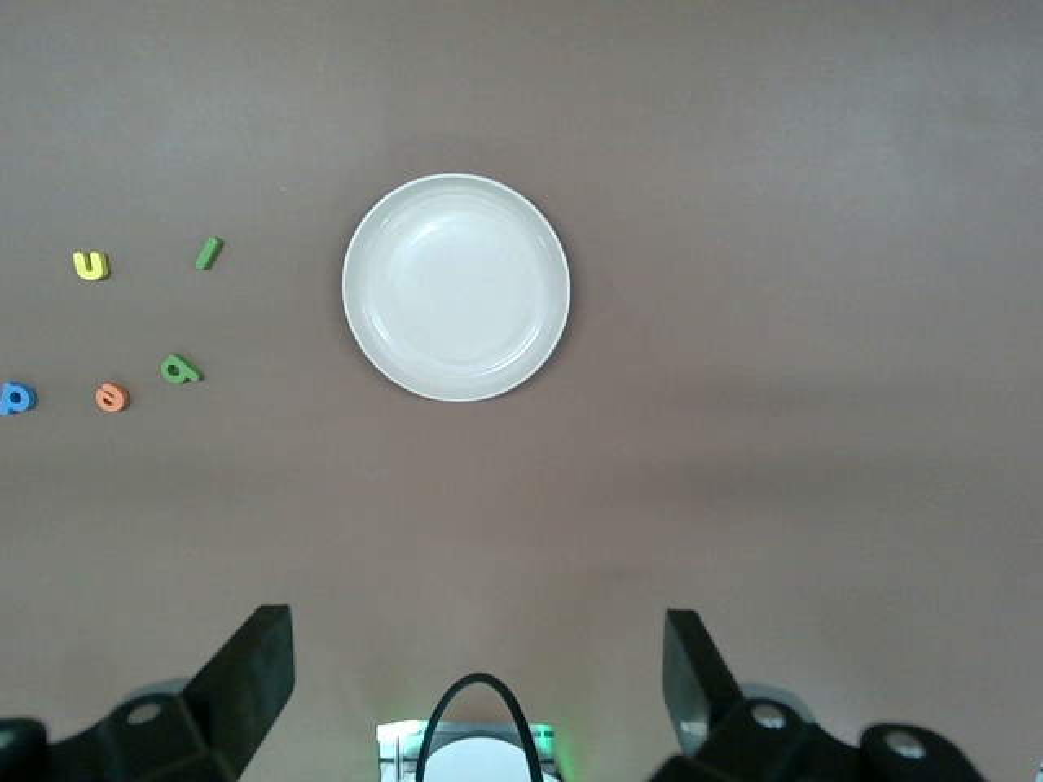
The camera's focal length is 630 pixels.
> What's the plate @ (458, 289)'s width?
a) 4.1 inches b) 7.8 inches
b
> Give me the range from the camera to the plate @ (458, 289).
a) 44.6 inches b) 22.5 inches c) 88.5 inches
b
